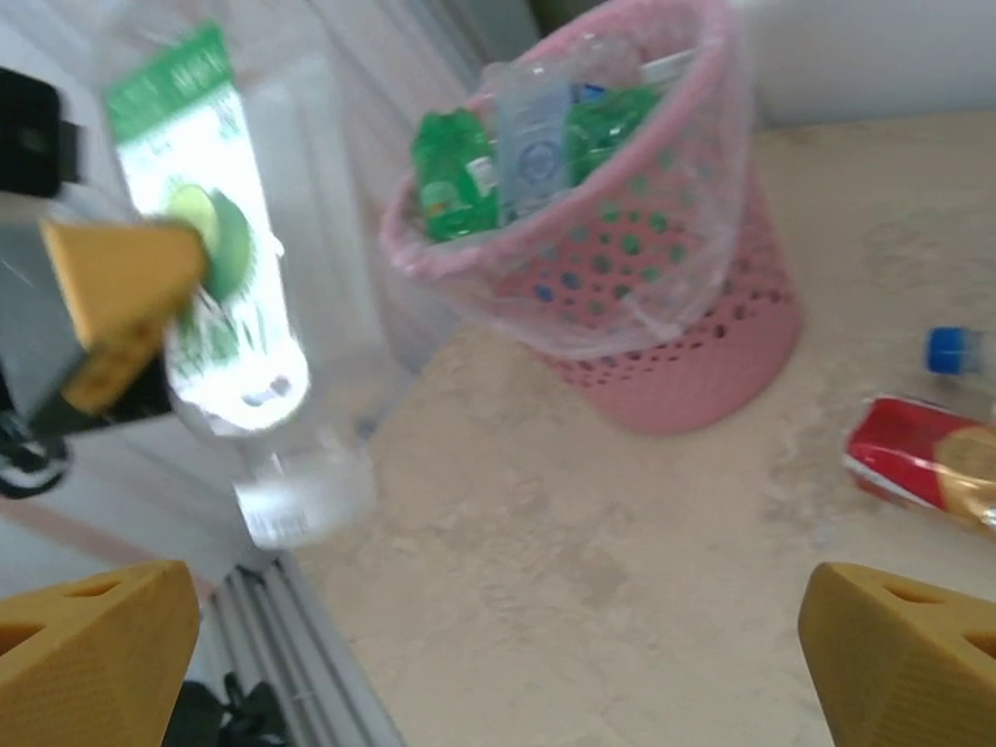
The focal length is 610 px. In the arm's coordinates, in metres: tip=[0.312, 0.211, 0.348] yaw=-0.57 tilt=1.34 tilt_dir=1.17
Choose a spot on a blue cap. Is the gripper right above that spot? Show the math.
Blue cap: pixel (950, 350)
Going straight down, the gripper lands: below the picture
Gap right in the picture ≈ 0.137 m
Gap up in the picture ≈ 0.244 m
Picture right, in the arm's axes = (cos(yaw), sin(yaw)) = (cos(-0.57), sin(-0.57)) = (0.842, -0.540)
Picture up, in the arm's axes = (-sin(yaw), cos(yaw)) = (0.540, 0.842)
Move = gap right × picture right + gap up × picture up = 0.137 × (0.842, -0.540) + 0.244 × (0.540, 0.842) = (0.247, 0.131) m
New position = tip + move = (0.312, 0.211) + (0.247, 0.131) = (0.559, 0.342) m
Distance to move = √(0.247² + 0.131²) = 0.280 m
Lined up (within 0.02 m)? 0.280 ≥ 0.02, so no
